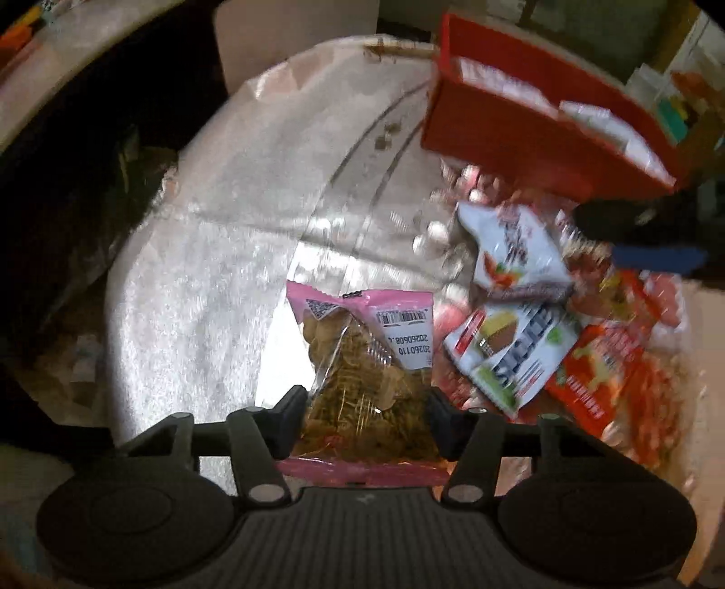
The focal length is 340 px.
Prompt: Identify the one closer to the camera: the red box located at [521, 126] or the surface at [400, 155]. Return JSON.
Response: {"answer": "red box located at [521, 126]"}

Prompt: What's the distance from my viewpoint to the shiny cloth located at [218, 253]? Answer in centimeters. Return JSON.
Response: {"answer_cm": 18.8}

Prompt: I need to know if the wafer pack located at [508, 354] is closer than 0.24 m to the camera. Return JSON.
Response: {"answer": true}

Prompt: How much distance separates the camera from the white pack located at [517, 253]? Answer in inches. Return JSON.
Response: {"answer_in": 7.5}

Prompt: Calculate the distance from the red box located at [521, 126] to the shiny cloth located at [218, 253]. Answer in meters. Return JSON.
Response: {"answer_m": 0.218}

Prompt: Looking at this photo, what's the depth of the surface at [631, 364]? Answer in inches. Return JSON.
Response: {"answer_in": 7.4}

